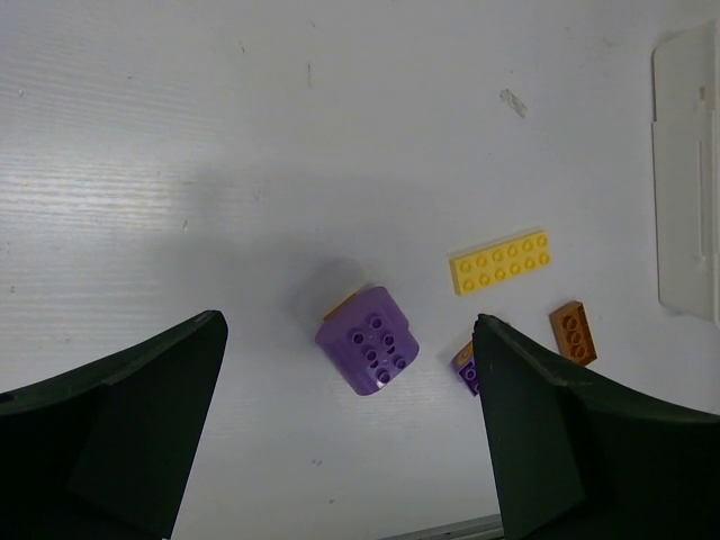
Input: If grasping right here misses the orange-brown brick at (570, 326), should the retry be further to the left or right in the camera view?
[A] right [B] left
Output: A
Input: To set a cup at the far left of the pair in the image, next to which object should it go, the purple lego at (366, 338) or the orange-brown brick at (570, 326)?
[A] the purple lego [B] the orange-brown brick
Output: A
